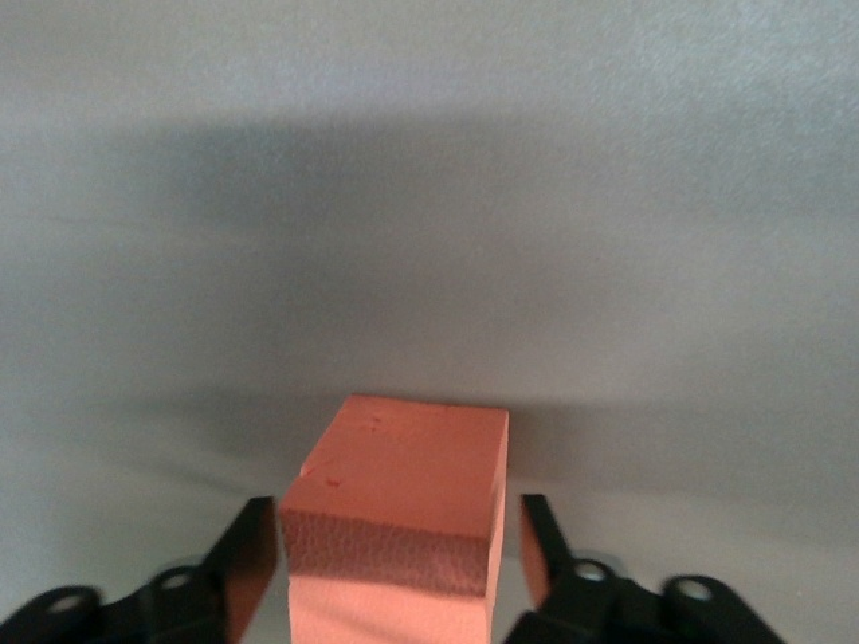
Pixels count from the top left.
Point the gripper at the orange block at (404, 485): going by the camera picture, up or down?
Seen from the hand camera, aiming at the orange block at (404, 485) calls for a shift up.
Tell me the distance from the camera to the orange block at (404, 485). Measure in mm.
Seen from the camera, the orange block at (404, 485) lies at a depth of 142 millimetres.
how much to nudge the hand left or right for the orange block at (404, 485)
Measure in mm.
In the left-right direction, the orange block at (404, 485) is displaced from the claw by 3 millimetres to the right.
